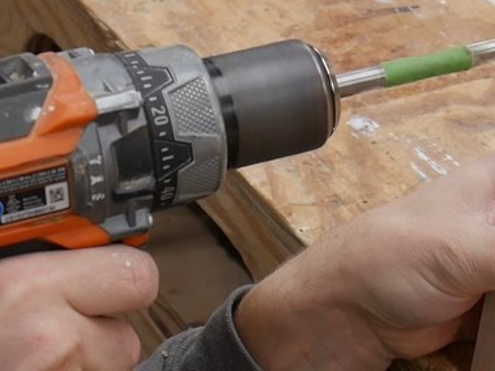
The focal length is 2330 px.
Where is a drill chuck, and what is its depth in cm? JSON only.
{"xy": [274, 101], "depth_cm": 101.3}
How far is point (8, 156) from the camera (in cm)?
95.3
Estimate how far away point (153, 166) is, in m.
0.991
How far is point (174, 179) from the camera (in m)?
1.001
